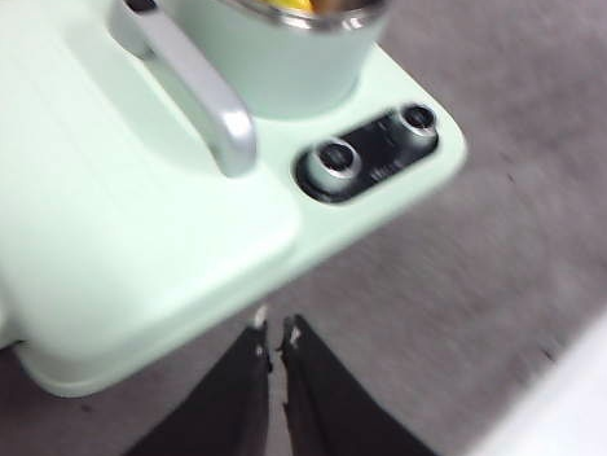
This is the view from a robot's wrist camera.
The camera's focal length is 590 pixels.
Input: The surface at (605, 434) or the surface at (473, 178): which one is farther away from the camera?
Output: the surface at (473, 178)
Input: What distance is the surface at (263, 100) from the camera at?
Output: 0.410 m
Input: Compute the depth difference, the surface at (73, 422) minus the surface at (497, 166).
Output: -0.201 m
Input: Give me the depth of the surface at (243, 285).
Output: 0.330 m
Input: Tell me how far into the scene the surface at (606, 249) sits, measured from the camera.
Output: 0.516 m
